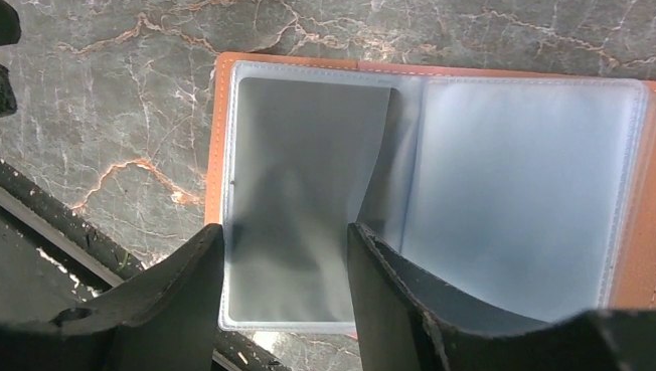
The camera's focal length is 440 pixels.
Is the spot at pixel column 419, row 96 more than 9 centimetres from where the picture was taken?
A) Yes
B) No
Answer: A) Yes
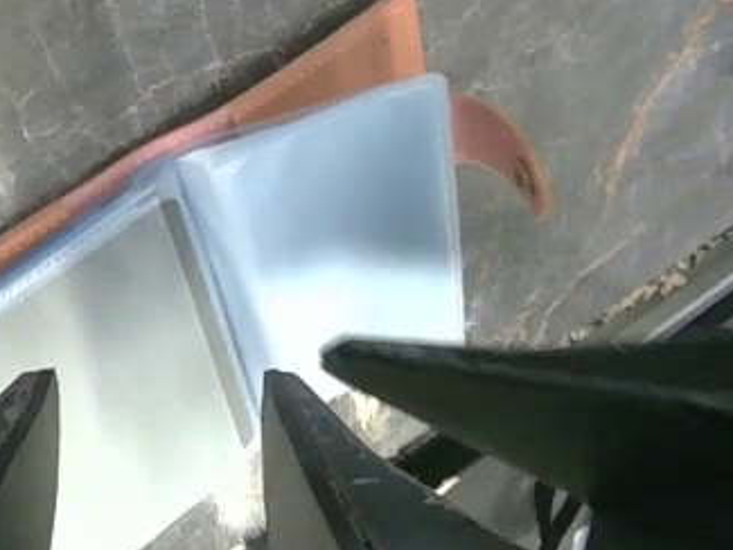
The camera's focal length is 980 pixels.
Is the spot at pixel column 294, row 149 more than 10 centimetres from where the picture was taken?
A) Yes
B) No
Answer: A) Yes
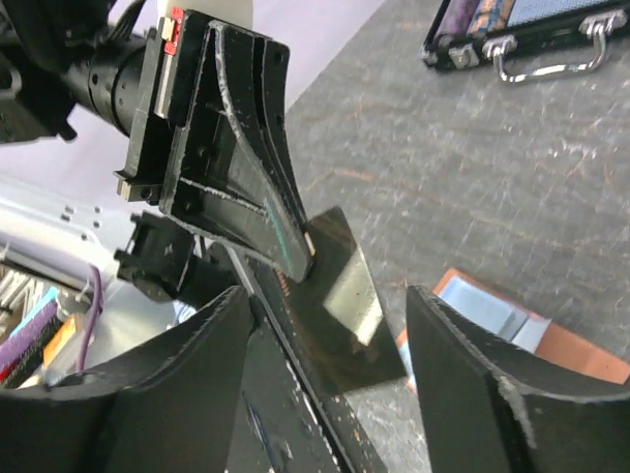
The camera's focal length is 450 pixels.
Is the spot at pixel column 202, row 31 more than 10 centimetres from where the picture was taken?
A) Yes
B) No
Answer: A) Yes
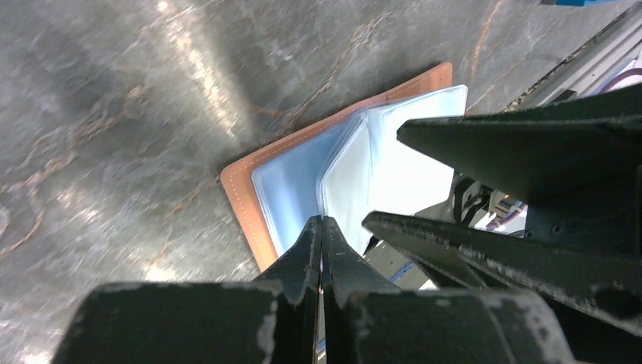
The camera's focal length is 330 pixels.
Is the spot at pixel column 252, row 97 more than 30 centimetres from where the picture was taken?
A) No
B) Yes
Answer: A) No
